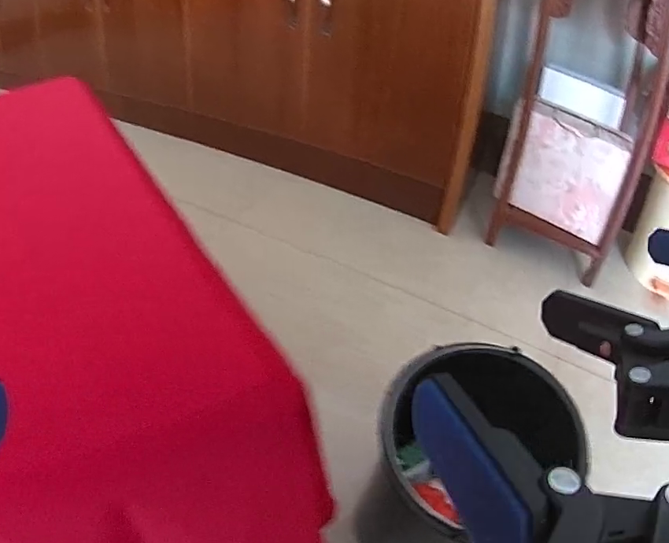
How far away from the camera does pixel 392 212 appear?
1.204 metres

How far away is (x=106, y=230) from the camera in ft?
0.881

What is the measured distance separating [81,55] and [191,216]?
85.1cm

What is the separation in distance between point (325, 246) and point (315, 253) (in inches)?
1.49

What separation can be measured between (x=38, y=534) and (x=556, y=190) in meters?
1.115

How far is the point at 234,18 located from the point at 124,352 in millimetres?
1108

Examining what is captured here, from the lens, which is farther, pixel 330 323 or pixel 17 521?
pixel 330 323

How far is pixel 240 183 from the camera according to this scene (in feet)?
4.017

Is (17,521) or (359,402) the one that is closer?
(17,521)

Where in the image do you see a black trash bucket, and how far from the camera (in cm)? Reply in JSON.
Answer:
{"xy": [535, 413], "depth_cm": 53.6}

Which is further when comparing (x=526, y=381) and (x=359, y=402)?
(x=359, y=402)

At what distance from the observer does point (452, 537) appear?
0.361 metres

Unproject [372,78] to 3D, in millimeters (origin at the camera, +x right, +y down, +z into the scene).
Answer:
(103, -430, 1027)

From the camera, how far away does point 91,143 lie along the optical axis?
0.361 metres

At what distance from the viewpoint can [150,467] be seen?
0.181m

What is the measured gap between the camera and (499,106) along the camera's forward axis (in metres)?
1.321

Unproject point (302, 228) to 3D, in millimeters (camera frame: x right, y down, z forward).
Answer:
(-73, -98, 1102)

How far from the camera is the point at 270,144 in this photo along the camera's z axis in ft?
4.120
